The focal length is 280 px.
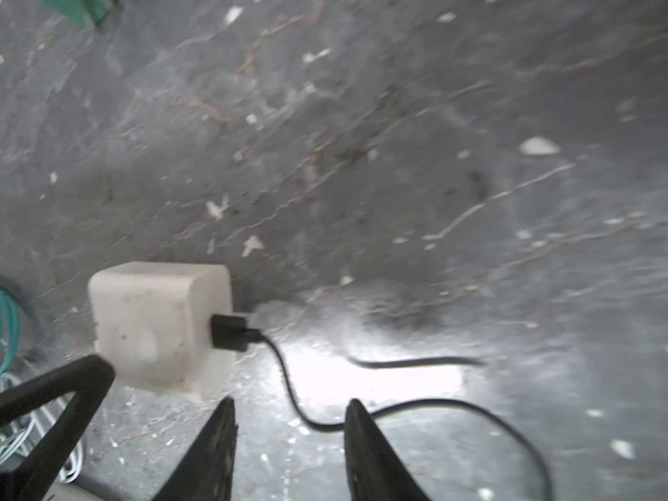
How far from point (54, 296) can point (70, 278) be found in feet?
0.07

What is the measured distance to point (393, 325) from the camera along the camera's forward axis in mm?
123

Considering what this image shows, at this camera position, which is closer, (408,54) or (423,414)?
(408,54)

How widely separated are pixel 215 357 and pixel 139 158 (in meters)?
0.10

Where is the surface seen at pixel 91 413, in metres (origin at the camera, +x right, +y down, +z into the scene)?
(-0.106, 0.067, 0.107)

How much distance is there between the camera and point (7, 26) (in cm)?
12.9

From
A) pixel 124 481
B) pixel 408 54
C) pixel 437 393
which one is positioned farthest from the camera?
pixel 124 481

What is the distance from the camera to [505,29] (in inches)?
3.87

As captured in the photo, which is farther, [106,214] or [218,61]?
[106,214]

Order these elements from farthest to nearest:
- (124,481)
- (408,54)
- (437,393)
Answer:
(124,481) > (437,393) > (408,54)

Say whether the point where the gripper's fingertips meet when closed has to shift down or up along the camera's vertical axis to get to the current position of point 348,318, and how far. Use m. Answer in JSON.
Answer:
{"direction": "up", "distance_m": 0.022}

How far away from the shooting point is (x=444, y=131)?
106 mm

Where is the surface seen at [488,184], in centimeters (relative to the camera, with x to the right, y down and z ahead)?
(5.3, -2.2, 10.8)

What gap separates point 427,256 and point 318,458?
11.0 cm

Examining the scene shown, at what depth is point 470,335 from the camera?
0.390 feet

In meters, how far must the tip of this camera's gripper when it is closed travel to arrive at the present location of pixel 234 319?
0.04

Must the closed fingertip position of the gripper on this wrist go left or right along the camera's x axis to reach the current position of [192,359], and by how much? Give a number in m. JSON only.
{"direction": "left", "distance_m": 0.044}

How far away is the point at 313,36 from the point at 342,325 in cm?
11.1

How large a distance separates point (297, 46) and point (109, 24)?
9.7 centimetres

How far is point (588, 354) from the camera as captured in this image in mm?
113

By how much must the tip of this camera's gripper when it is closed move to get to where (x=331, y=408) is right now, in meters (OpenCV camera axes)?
(0.014, 0.021, 0.044)

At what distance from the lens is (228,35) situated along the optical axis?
4.39 inches

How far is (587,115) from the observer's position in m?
0.10

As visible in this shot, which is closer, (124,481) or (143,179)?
(143,179)

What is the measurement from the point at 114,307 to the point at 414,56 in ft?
0.50

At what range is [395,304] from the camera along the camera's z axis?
121mm

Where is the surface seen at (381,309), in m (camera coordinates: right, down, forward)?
(0.019, 0.024, 0.123)
